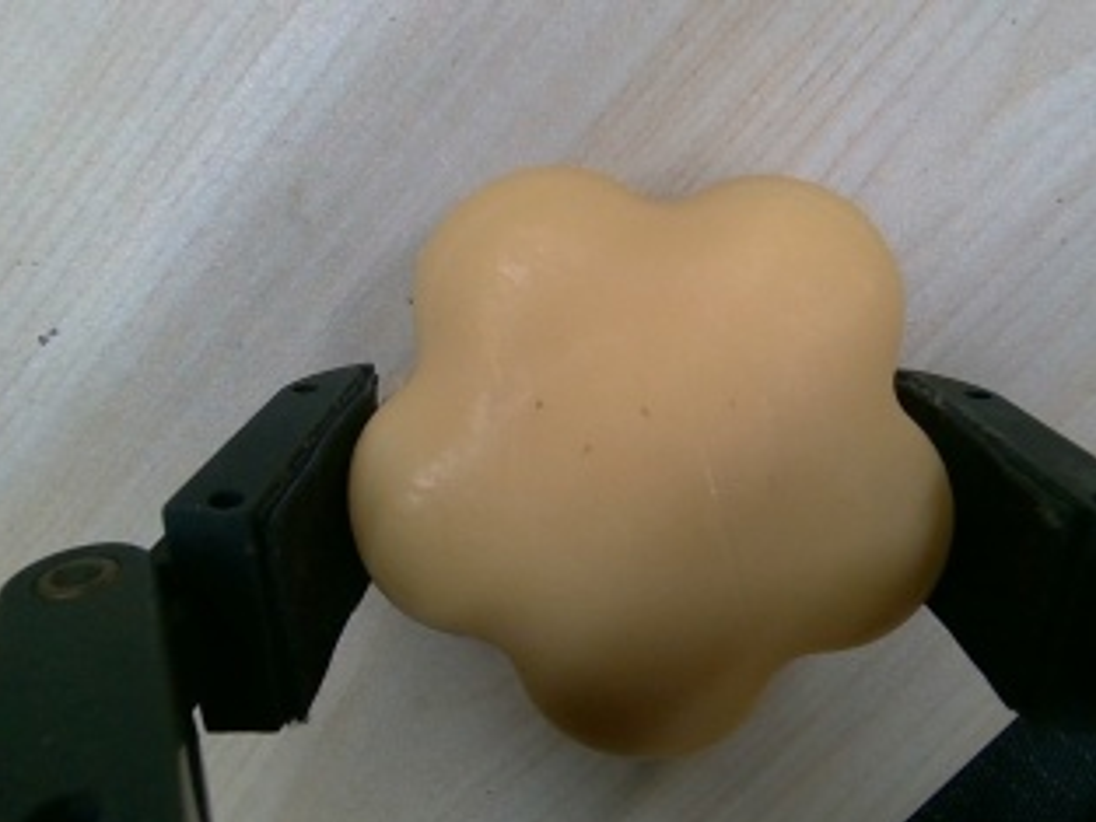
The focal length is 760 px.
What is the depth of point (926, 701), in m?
0.12
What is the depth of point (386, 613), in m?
0.11
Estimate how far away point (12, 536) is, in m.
0.11
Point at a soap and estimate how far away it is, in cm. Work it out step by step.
Pixel: (649, 491)
Edges: (641, 754), (662, 205)
Span in the image = √((662 - 641)² + (754 - 205)²) = 549 px
Actual span ≈ 5.4 cm
Depth = focal length × actual span / span in the image = 760 × 5.4 / 549 = 7.5 cm
